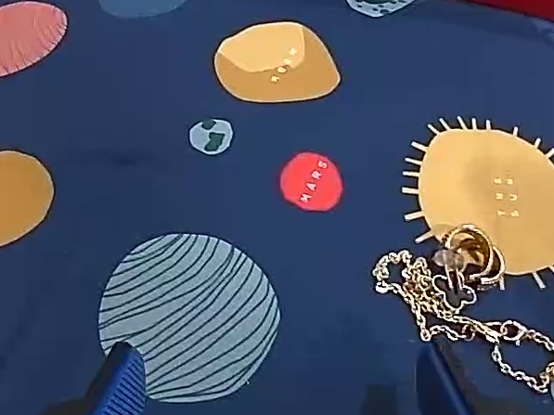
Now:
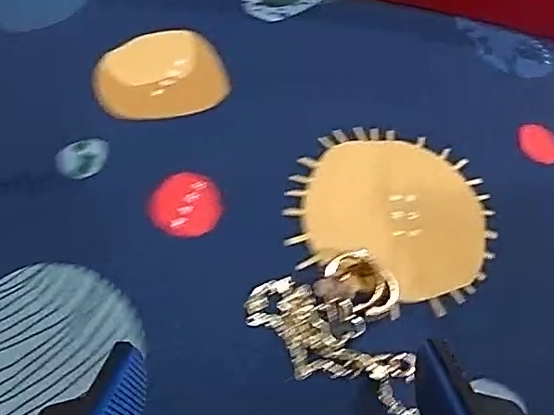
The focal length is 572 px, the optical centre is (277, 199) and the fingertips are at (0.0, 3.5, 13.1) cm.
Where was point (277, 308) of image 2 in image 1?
[401, 276]
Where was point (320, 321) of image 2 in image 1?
[437, 290]
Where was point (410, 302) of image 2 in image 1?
[515, 274]
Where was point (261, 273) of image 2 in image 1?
[384, 245]
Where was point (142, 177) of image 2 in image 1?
[267, 156]
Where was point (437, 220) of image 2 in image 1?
[534, 203]
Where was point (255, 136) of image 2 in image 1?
[368, 122]
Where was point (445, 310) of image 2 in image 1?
[544, 283]
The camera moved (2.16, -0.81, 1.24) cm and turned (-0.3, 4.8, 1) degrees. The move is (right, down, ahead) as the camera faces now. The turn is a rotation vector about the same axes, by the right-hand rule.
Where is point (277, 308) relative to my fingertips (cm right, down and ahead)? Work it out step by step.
Same point in image 1: (401, 276)
Lens distortion: small
Without the rotation = (401, 276) rotated by (0.3, -4.8, -1) degrees = (353, 270)
Disparity in x = 353 - 277 = 76 px
Pixels from centre = 353 - 277 = 76 px
Depth = (focal length × move right - pixels from centre × move ahead) / disparity = (572 × 2.16 - 76 × 1.24) / 76 = (1235.52 - 94.24) / 76 = 1141.28 / 76 = 15.0 cm
Right of the camera = (x - centre x) × depth / focal length = (277 - 277) × 15.0 / 572 = 0.0 cm
Down from the camera = (y - centre y) × depth / focal length = (308 - 199) × 15.0 / 572 = 2.9 cm
From the fingertips = (right, down, depth) - fingertips = (0.0, 2.9, 15.0) - (0.0, 3.5, 13.1) = (0.0, -0.6, 1.9) cm
Is that point where the fingertips would close? no
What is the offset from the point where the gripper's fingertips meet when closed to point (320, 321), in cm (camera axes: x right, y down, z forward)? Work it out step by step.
Same point in image 1: (437, 290)
Lens distortion: too large to triangulate
Depth by eye ≈ 15.0 cm
Right of the camera = (x - centre x) × depth / focal length = (320 - 277) × 15.0 / 572 = 1.1 cm
Down from the camera = (y - centre y) × depth / focal length = (321 - 199) × 15.0 / 572 = 3.2 cm
From the fingertips = (right, down, depth) - fingertips = (1.1, 3.2, 15.0) - (0.0, 3.5, 13.1) = (1.1, -0.3, 1.9) cm
Is that point where the fingertips would close? no
